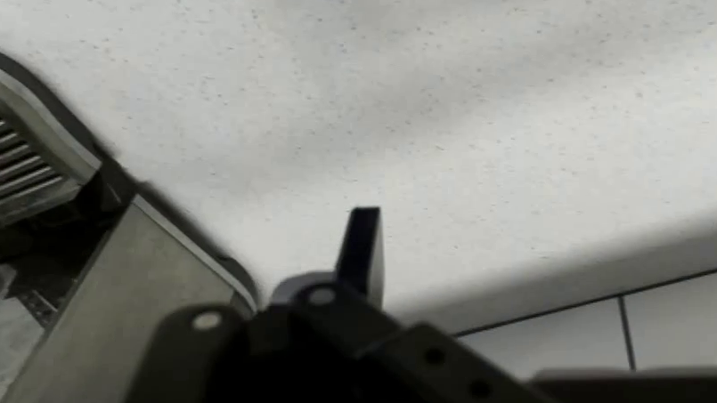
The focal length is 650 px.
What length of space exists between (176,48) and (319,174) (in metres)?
0.144

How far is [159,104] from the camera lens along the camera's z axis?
484 mm

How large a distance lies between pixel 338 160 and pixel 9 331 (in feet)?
0.830

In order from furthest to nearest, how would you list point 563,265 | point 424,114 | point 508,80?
1. point 563,265
2. point 424,114
3. point 508,80

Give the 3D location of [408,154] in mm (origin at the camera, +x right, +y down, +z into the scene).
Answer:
(38, -36, 491)

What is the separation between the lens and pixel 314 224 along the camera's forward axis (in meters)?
0.570

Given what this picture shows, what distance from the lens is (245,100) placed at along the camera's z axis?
0.472 m

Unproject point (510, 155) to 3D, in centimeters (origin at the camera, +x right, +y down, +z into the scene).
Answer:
(11.4, -3.5, 47.7)

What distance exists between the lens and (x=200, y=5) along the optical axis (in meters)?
0.414

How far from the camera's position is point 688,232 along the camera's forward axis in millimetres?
519

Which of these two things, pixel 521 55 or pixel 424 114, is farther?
pixel 424 114

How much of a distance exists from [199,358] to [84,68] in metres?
0.418

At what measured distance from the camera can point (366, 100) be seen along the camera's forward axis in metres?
0.455

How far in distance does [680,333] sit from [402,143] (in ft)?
0.963

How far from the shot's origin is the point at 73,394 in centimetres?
45.3

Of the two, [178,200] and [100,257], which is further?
[178,200]

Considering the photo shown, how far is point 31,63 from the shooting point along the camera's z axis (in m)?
0.471

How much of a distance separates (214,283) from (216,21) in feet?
0.822

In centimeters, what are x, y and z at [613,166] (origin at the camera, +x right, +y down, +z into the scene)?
(19.3, -2.6, 47.3)

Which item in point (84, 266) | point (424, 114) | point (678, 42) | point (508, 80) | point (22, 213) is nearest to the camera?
point (678, 42)

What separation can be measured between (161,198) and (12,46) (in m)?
0.162

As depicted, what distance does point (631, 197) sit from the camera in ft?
1.626

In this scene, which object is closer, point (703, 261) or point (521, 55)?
point (521, 55)
